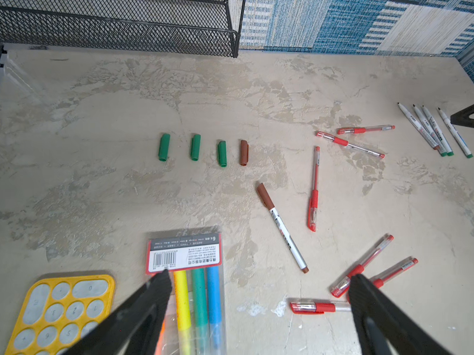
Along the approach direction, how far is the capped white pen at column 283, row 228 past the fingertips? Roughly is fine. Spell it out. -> Seventeen centimetres
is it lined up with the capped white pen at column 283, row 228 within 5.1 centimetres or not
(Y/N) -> N
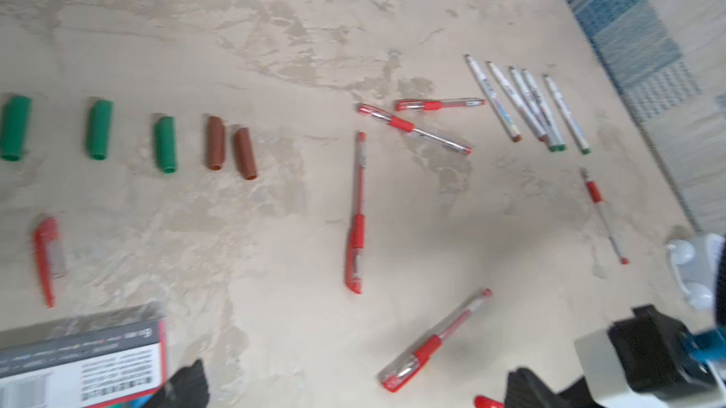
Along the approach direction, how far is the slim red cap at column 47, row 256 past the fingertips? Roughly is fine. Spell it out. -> Thirteen centimetres
